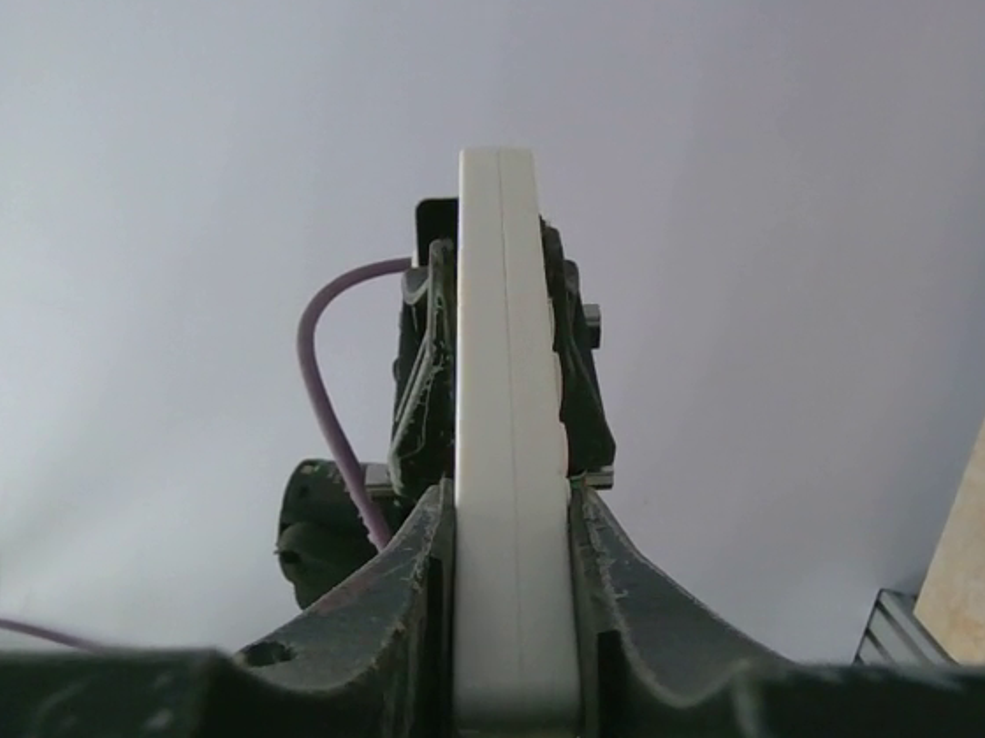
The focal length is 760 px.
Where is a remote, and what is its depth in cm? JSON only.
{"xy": [500, 322], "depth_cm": 15.9}
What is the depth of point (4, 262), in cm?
67.2
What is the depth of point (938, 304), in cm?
64.7
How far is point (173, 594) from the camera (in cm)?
74.4
